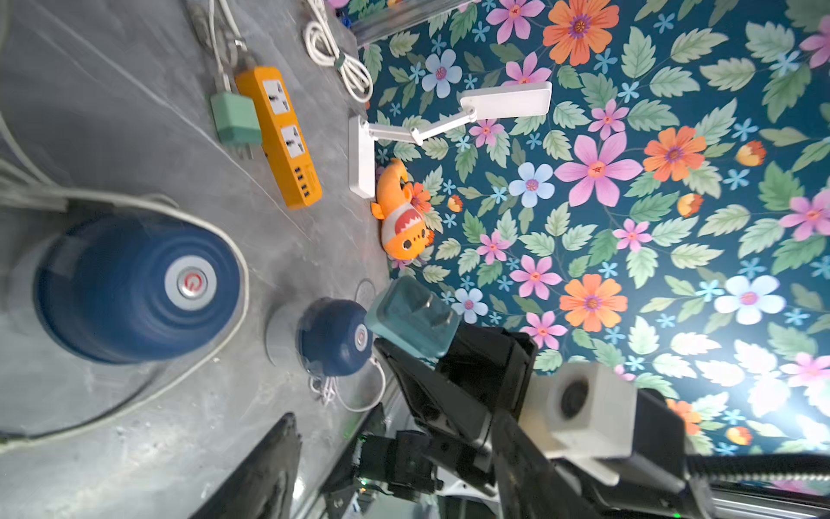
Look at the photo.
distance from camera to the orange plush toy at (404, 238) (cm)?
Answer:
64
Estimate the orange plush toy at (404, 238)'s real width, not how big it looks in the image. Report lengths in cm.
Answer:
9
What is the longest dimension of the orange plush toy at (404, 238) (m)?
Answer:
0.20
